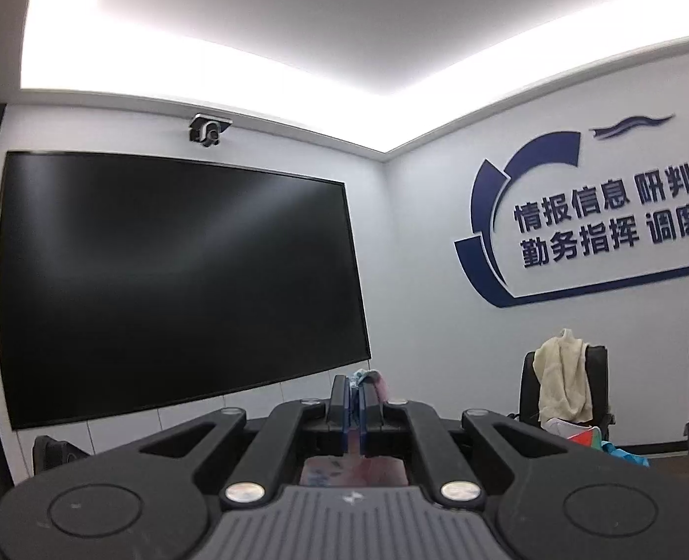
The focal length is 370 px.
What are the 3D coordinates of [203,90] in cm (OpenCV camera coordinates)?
(-89.3, -120.0, 199.3)

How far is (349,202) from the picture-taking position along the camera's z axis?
2947 millimetres

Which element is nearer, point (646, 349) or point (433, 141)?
point (646, 349)

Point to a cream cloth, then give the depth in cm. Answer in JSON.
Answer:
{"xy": [564, 376], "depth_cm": 152.5}

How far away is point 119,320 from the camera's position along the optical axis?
164.4 cm

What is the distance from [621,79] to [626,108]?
0.762 feet

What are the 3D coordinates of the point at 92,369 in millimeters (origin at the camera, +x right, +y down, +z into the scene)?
(-1267, 430, 1494)

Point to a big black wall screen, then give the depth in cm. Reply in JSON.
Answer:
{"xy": [177, 287], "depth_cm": 190.3}

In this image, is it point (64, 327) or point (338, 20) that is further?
point (338, 20)

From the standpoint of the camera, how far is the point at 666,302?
5.499 feet

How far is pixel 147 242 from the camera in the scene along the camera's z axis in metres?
1.81

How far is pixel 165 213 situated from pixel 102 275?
1.690ft

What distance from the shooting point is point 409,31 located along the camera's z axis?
75.62 inches

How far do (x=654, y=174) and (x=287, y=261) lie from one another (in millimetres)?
2563

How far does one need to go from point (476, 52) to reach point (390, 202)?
1.53 meters

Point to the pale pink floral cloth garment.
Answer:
(353, 471)

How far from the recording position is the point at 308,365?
237.8cm

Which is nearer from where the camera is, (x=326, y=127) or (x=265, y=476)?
(x=265, y=476)

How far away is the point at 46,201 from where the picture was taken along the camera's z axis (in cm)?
142.4

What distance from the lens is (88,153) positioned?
1.59 meters
